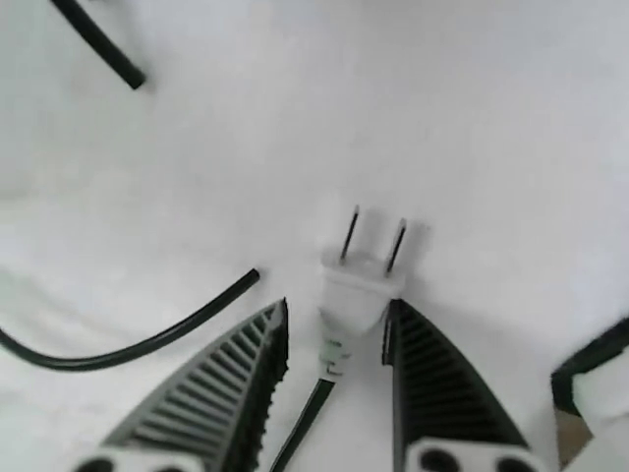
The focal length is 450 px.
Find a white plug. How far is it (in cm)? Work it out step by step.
Position in the image: (361, 282)
Opposite edges: (322, 292), (399, 295)
Apparent size = sqrt((399 - 322)**2 + (295 - 292)**2) = 77 px
Physical size ~ 2.3 cm
Depth = focal length * physical size / apparent size = 450 * 2.3 / 77 = 13.4 cm
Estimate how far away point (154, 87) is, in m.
0.117
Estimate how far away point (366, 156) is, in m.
0.117
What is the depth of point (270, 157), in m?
0.120
